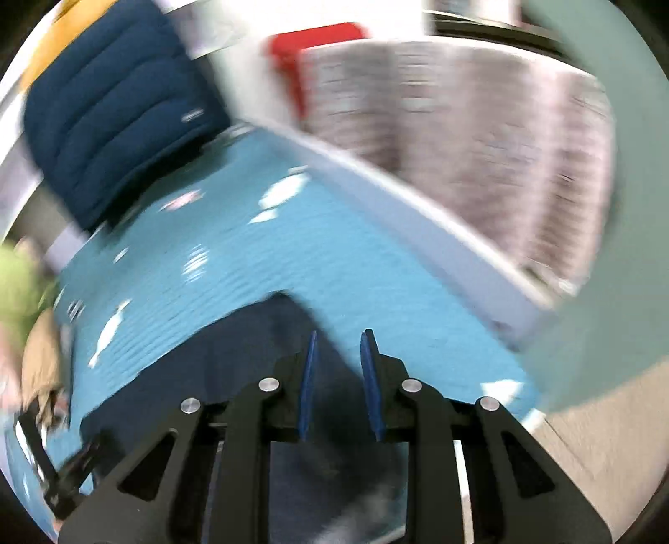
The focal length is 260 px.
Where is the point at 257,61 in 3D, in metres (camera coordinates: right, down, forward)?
(-0.315, -0.878, 0.757)

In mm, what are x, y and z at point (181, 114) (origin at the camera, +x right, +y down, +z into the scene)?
(-383, -403, 471)

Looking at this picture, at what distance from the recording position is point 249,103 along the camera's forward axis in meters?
0.839

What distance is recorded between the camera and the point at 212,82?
0.464 metres

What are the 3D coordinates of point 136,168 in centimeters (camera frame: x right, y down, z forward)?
(-55.4, -29.6, 51.8)

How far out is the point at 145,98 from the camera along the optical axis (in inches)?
15.82

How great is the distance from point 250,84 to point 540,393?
1.213m

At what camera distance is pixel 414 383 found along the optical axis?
78 mm

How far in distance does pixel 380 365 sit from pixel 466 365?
0.165 metres

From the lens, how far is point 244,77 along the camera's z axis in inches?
29.57

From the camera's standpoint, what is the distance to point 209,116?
1.654 ft

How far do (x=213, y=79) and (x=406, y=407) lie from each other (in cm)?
74.7

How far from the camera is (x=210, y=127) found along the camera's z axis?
0.526m

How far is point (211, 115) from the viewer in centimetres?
50.7

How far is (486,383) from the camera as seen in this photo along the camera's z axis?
191 mm
